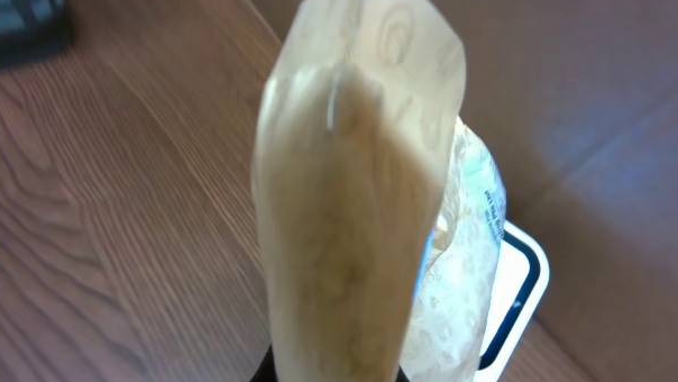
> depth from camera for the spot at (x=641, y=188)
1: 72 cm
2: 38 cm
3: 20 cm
3
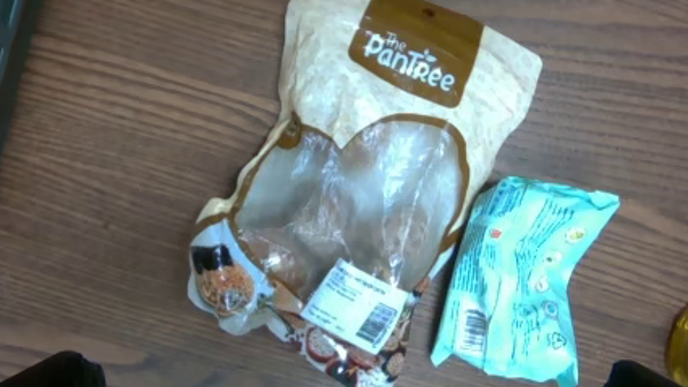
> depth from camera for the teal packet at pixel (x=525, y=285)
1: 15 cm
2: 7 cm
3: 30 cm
3
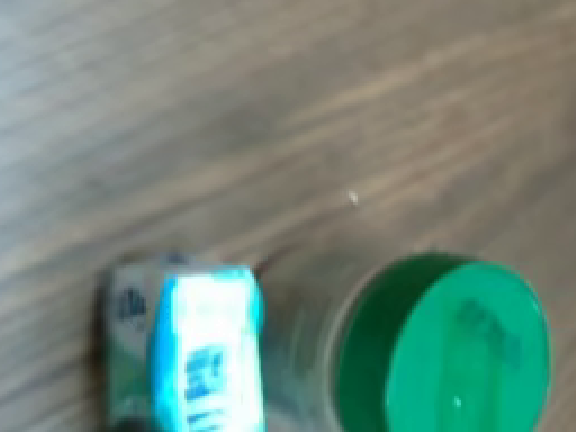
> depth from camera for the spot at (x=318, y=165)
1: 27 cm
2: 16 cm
1
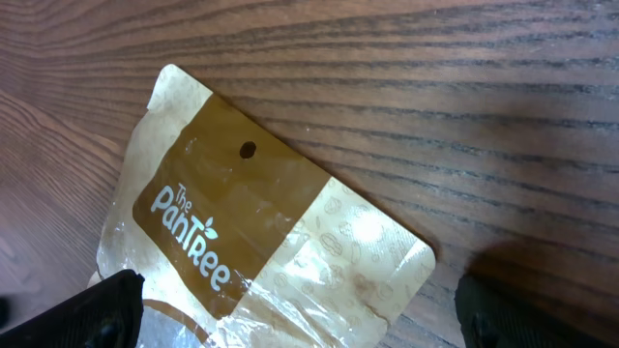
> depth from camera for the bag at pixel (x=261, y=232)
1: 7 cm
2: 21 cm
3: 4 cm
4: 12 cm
4
